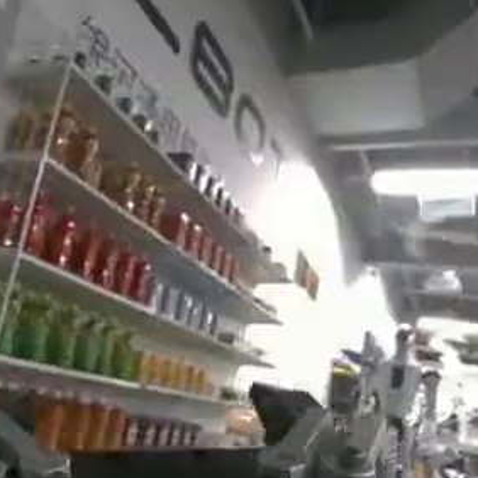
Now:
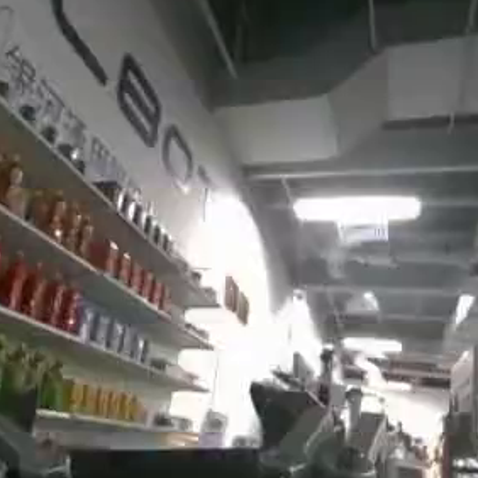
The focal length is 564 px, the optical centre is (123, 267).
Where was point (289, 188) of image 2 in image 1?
[366, 160]
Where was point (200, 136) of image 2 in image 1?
[274, 105]
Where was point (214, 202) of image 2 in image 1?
[286, 174]
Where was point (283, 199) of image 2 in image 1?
[360, 171]
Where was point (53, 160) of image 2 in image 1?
[128, 131]
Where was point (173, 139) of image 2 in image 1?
[246, 109]
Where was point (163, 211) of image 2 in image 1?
[234, 183]
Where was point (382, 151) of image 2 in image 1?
[472, 120]
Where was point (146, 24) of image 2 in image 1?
out of view
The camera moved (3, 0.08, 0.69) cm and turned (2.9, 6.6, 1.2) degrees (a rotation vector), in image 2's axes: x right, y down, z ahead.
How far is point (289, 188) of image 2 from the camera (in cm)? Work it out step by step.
Same point in image 1: (366, 160)
Lens distortion: small
With the camera's turn undone = (366, 160) rotated by (-2.9, -6.6, -1.2) degrees = (289, 189)
Shift in y = 189 - 188 = 1 px, too small to triangulate
Depth ≈ 730.5 cm
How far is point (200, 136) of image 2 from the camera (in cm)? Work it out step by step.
Same point in image 1: (274, 105)
Lens distortion: small
With the camera's turn undone = (274, 105) rotated by (-2.9, -6.6, -1.2) degrees = (202, 137)
Shift in x = 202 - 200 = 2 px, too small to triangulate
Depth ≈ 516.6 cm
